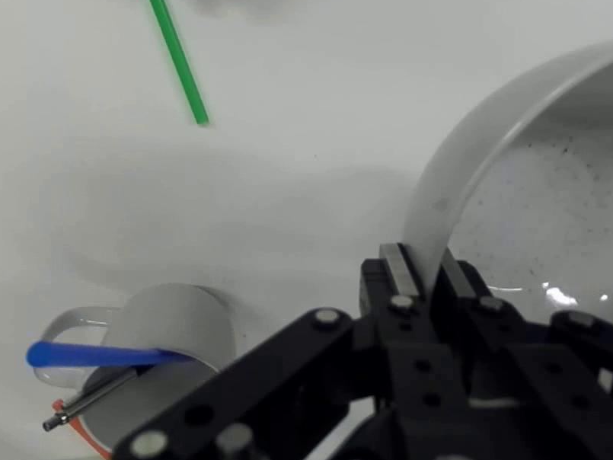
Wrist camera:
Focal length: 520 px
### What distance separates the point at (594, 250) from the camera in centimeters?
22.1

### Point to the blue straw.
(98, 356)

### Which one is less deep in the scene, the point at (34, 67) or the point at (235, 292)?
point at (34, 67)

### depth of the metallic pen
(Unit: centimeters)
29.8

